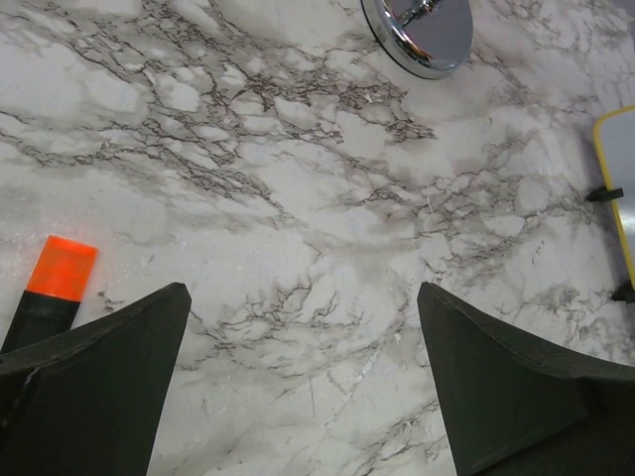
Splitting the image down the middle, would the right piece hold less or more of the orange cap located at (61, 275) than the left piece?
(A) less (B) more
(A) less
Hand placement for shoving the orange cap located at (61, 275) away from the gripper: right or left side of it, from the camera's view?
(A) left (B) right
(B) right
